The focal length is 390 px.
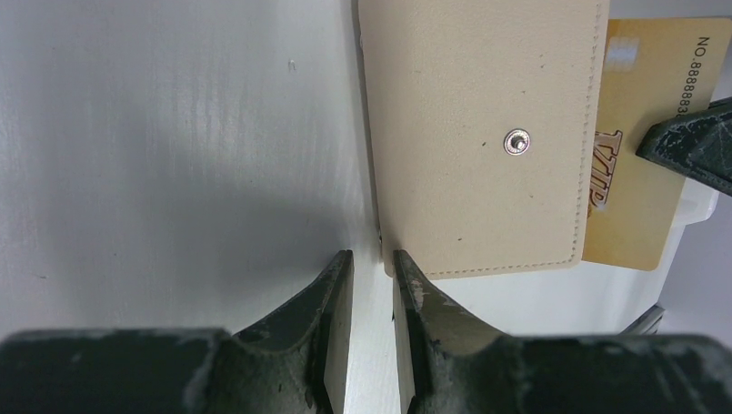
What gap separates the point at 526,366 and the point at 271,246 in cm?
10.7

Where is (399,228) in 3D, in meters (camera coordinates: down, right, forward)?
(0.008, 0.013, 0.145)

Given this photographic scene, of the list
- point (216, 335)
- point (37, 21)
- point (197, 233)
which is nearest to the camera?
point (216, 335)

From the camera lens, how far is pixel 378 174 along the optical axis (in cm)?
14.2

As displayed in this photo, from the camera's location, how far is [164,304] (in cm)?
11.3

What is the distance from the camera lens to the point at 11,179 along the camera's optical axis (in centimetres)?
8.4

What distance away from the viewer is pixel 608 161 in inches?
5.25

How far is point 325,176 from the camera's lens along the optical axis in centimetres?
13.4

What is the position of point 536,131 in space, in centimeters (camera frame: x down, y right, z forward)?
(-2.5, 5.6, 12.8)

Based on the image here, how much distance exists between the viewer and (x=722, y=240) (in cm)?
59.5

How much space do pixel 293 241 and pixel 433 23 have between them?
0.270 ft

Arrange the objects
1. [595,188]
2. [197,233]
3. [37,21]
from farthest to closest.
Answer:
[595,188]
[197,233]
[37,21]

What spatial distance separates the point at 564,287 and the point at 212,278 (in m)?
0.291

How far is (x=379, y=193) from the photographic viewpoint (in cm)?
14.5

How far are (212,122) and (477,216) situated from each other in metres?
0.092

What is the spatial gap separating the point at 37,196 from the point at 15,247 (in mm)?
13

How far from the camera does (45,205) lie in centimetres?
8.9

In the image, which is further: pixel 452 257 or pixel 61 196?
pixel 452 257

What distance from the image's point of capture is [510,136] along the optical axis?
0.422ft

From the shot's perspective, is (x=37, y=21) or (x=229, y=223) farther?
(x=229, y=223)

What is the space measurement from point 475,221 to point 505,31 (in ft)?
0.207

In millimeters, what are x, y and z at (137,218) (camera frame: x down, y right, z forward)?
(3, -59, 102)

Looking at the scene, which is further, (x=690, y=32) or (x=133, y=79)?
(x=690, y=32)
